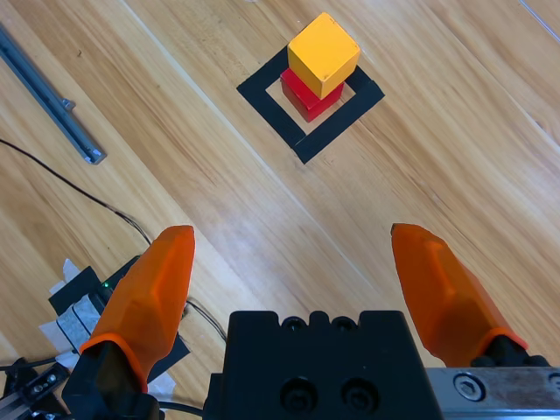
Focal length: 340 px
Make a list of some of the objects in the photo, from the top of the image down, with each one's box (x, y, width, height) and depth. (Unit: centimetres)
1. yellow cube: [288, 12, 72, 87]; 25.5 cm
2. grey metal rail: [0, 24, 107, 140]; 33.4 cm
3. red cube: [281, 68, 63, 54]; 29.3 cm
4. grey metal rail: [426, 368, 134, 52]; 7.3 cm

